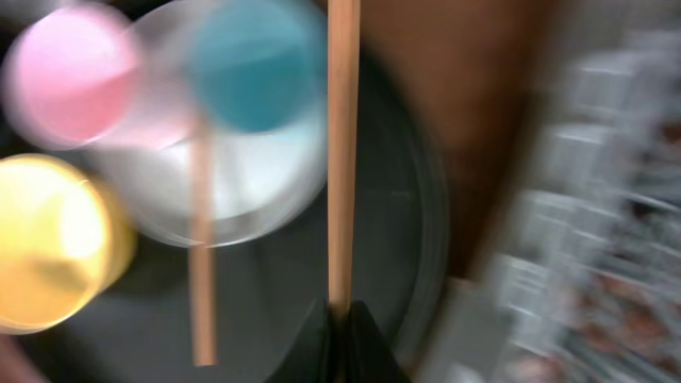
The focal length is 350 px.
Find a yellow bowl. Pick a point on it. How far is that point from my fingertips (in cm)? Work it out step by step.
Where the fingertips would meet: pixel (336, 317), depth ≈ 9.5 cm
Yellow bowl: pixel (67, 243), depth ≈ 28.5 cm
Forward = object depth - fingertip depth = 28.5 - 9.5 = 19.0 cm
Right of the fingertips ≈ -22.5 cm
Down from the fingertips ≈ 0.9 cm
Distance = √(forward² + right² + down²) = √(19.0² + (-22.5)² + 0.9²) = 29.5 cm
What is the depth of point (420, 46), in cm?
26.7
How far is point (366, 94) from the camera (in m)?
0.265
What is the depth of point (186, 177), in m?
0.277
